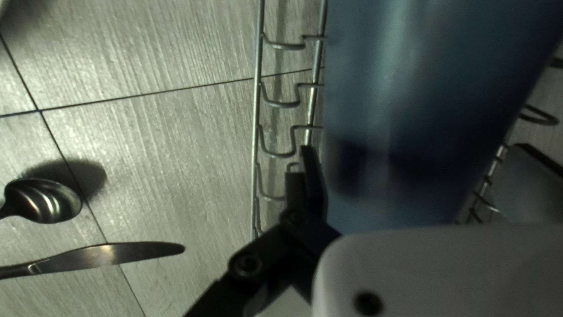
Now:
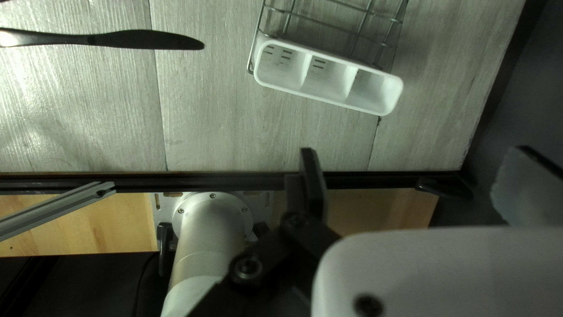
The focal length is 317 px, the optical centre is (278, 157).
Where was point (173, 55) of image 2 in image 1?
[145, 265]
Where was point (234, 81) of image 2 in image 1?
hidden
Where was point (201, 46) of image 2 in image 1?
[181, 248]
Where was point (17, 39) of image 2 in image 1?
out of view
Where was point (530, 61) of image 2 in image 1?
out of view
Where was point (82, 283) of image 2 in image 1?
out of view
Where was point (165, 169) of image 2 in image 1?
out of view
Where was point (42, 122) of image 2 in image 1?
out of view
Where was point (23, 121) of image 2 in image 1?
out of view
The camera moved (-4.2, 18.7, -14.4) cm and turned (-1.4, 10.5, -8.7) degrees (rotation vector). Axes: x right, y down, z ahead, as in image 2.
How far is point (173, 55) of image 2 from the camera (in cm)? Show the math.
In image 1: (145, 265)
Lens distortion: small
Corrected for the turn = (145, 265) rotated by (1.4, -10.5, 8.7) degrees = (55, 239)
Disparity in y = 239 - 55 = 184 px
Pixels from centre = 239 - 157 = 82 px
Depth = (focal length × move down - pixels from centre × move ahead) / disparity = (317 × 18.7 - 82 × (-14.4)) / 184 = (5927.9 - (-1180.8)) / 184 = 7108.7 / 184 = 38.6 cm
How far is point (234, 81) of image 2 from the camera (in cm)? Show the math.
In image 1: hidden, so can't triangulate
Depth ≈ 41.2 cm
